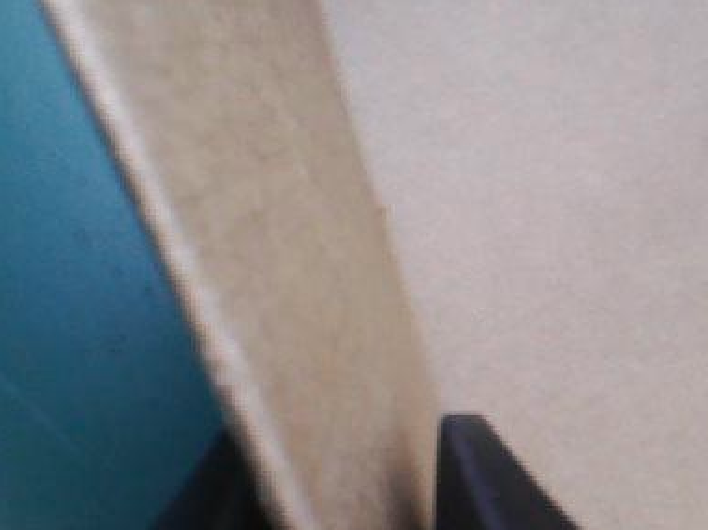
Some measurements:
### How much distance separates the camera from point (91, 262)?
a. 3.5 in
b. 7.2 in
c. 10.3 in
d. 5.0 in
c

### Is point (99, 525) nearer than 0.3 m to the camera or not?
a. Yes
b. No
a

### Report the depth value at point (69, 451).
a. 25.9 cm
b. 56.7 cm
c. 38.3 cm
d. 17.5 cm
a

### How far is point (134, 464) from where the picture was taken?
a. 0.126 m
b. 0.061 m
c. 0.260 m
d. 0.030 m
c

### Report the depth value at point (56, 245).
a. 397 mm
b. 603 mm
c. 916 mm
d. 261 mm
d

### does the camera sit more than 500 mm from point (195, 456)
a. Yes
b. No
b

